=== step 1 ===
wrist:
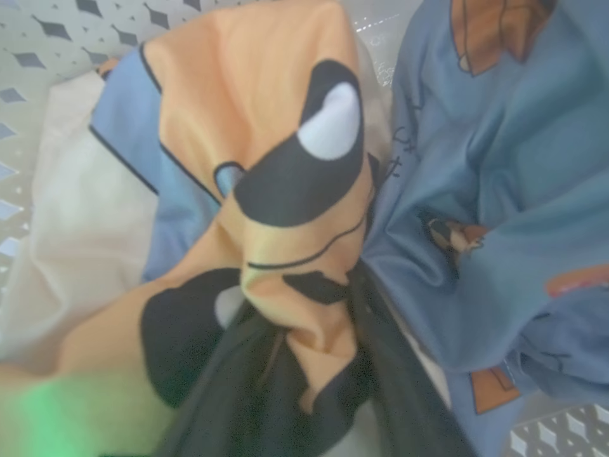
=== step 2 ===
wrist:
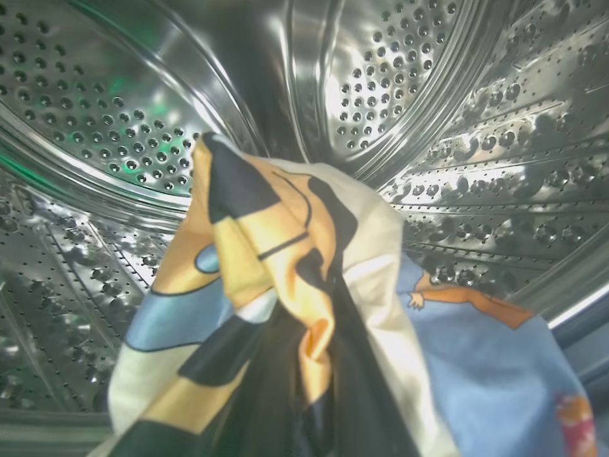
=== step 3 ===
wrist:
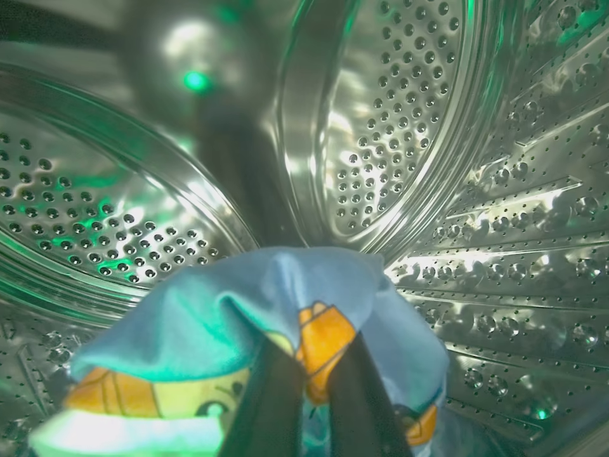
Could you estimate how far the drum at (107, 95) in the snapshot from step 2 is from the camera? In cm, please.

30cm

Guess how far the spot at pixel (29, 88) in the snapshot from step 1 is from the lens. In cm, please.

10cm

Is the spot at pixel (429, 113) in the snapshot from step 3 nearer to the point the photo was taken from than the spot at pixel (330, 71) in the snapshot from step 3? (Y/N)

N

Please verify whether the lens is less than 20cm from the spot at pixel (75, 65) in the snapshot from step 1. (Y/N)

Y

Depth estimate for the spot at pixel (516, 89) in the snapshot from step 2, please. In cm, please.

26cm

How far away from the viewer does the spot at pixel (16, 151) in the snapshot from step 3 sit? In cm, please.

26cm

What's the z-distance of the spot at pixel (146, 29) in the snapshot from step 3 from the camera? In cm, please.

20cm

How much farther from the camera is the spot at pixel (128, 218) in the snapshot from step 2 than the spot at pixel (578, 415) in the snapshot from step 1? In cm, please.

24cm

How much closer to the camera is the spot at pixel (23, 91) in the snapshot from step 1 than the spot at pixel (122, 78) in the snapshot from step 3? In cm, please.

12cm

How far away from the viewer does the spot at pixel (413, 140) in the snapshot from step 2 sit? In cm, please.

35cm

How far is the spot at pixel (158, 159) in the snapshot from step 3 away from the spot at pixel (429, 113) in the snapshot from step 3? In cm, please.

26cm

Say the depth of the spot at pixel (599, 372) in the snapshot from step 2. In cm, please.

10cm

